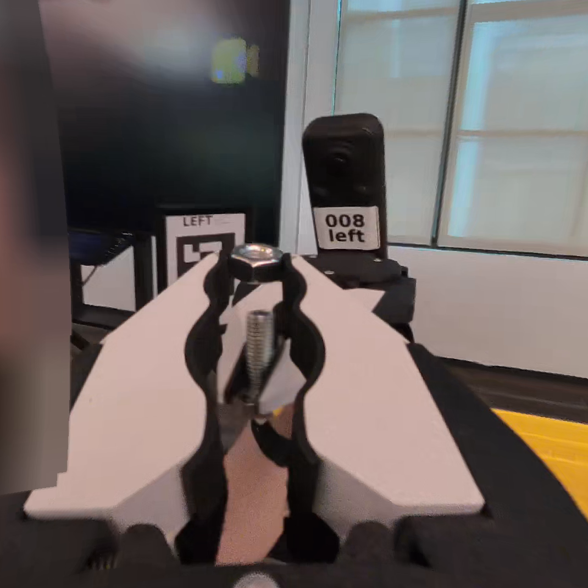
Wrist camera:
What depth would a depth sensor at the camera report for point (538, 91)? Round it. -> Approximately 2.6 m
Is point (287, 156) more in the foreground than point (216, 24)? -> No
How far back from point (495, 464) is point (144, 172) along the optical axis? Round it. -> Approximately 1.6 m
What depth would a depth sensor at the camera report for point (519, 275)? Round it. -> Approximately 2.8 m
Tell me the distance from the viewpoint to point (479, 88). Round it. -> Approximately 2.7 m
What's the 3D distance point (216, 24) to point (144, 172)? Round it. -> Approximately 0.6 m
